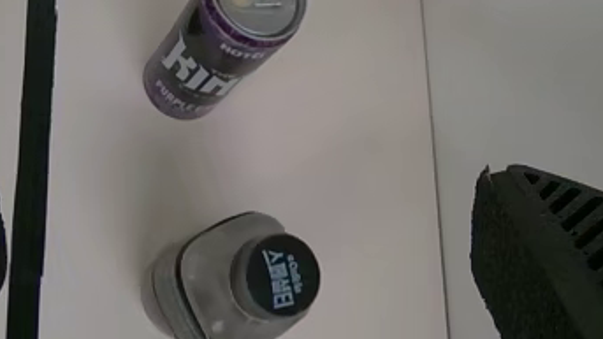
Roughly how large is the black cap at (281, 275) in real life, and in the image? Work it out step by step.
Physical size ≈ 3.8 cm
Edges: (256, 243), (307, 308)
Size in pixels = √((307 − 256)² + (308 − 243)²) = 83 px
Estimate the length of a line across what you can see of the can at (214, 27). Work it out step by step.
Physical size ≈ 5.0 cm
Edges: (189, 2), (255, 68)
Size in pixels = √((255 − 189)² + (68 − 2)²) = 93 px
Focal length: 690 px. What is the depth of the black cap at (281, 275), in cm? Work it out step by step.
Depth = focal length × physical size ÷ size in pixels = 690 × 3.8 ÷ 83 = 31.6 cm
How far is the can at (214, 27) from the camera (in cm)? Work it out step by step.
Depth = focal length × physical size ÷ size in pixels = 690 × 5.0 ÷ 93 = 37.1 cm
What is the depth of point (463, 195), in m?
0.54
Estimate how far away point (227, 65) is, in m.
0.39
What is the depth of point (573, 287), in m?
0.08
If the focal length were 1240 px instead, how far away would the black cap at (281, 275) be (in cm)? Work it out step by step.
Depth = focal length × physical size ÷ size in pixels = 1240 × 3.8 ÷ 83 = 56.8 cm
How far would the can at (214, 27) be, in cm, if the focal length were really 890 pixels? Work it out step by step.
Depth = focal length × physical size ÷ size in pixels = 890 × 5.0 ÷ 93 = 47.8 cm
